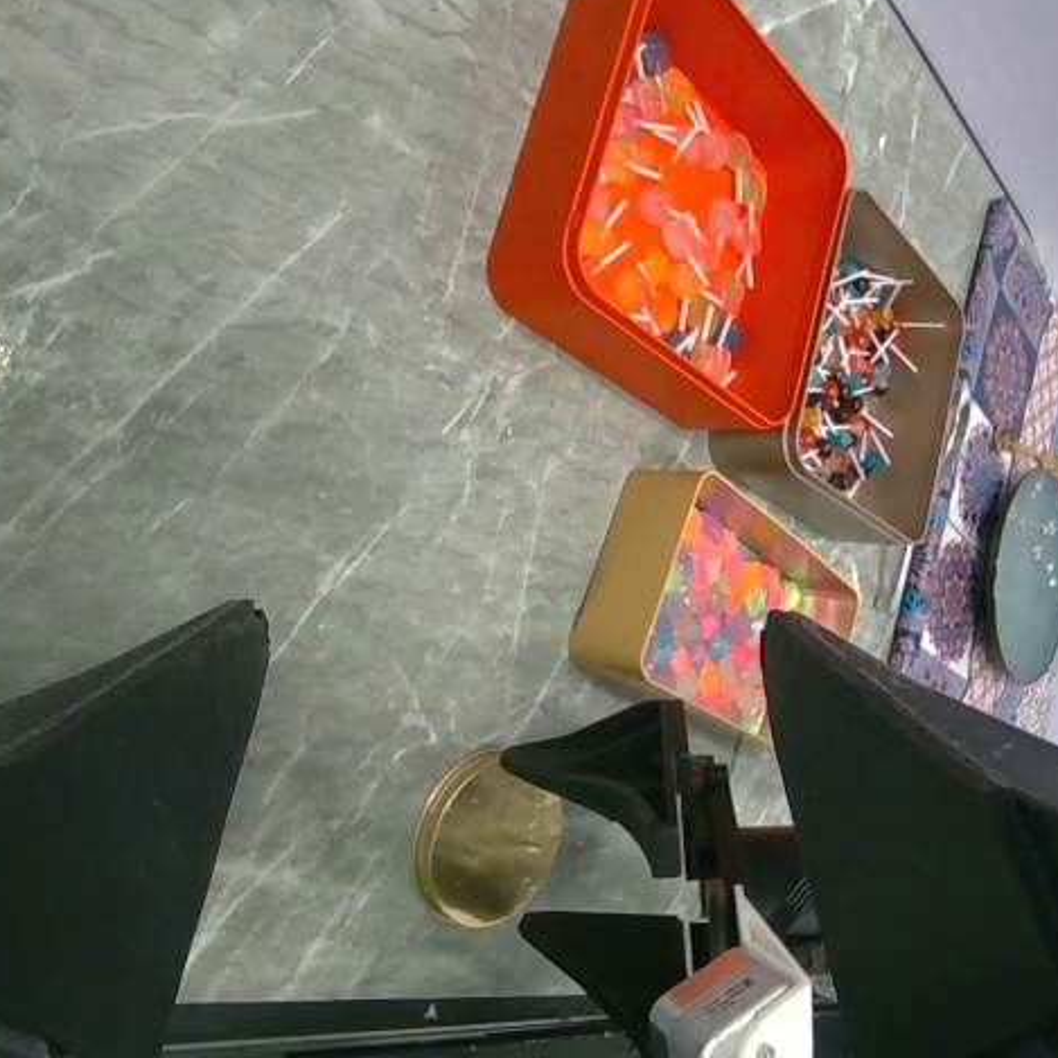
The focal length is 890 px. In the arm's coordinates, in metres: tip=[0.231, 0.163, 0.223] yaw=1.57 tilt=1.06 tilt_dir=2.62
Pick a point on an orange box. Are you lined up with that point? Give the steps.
Orange box: pixel (718, 48)
Spot straight below the gripper: (124, 554)
Gap right in the image ~ 0.285 m
Gap up in the image ~ 0.263 m
Image right, in the arm's axes = (cos(yaw), sin(yaw)) = (cos(1.57), sin(1.57)) = (0.001, 1.000)
Image up, in the arm's axes = (-sin(yaw), cos(yaw)) = (-1.000, 0.001)
Move = gap right * image right + gap up * image up = 0.285 * (0.001, 1.000) + 0.263 * (-1.000, 0.001) = (-0.263, 0.285) m
Goal = tip + move = (0.231, 0.163) + (-0.263, 0.285) = (-0.032, 0.448) m
Distance to move = sqrt((-0.263)**2 + 0.285**2) = 0.388 m
Lined up (within 0.02 m)? 0.388 >= 0.02, so no
